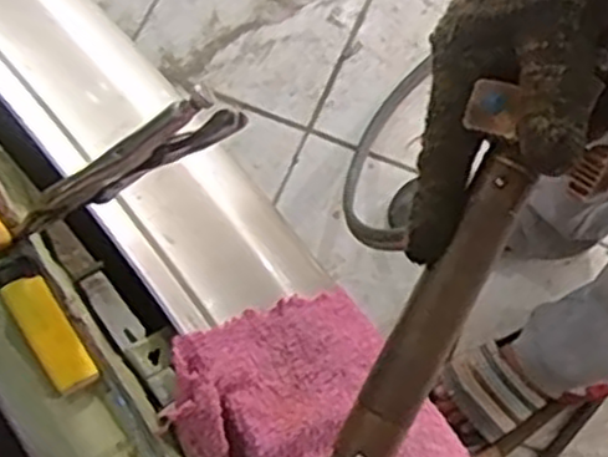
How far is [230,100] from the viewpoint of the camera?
133.9 cm

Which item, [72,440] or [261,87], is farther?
[261,87]

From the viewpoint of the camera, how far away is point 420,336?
14.73 inches

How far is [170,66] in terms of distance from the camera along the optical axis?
1.360m

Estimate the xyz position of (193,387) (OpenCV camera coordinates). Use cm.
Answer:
(-6.0, 8.6, 47.2)

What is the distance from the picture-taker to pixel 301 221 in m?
1.251

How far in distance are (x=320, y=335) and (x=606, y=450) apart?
75.7 centimetres

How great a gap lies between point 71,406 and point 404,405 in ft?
0.616

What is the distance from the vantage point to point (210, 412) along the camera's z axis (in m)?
0.472

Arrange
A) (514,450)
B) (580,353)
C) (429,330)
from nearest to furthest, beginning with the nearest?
(429,330), (580,353), (514,450)

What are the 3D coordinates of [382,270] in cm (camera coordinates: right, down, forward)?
(11.2, 6.0, 123.5)

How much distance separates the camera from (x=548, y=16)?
337 mm

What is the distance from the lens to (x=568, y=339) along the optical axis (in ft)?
3.348

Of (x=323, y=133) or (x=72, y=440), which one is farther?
(x=323, y=133)

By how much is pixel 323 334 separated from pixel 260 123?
81.0 cm

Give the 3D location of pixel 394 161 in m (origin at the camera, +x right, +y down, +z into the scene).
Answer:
(0.135, -0.100, 1.281)

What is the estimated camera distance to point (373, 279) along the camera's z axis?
4.037 ft

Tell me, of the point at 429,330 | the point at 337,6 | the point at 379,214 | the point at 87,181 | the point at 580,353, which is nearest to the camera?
the point at 429,330

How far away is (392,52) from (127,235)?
2.982 feet

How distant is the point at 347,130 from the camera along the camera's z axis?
51.68 inches

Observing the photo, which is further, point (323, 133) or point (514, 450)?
point (323, 133)

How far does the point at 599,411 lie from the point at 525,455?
0.381ft

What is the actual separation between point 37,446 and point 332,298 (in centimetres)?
19.9
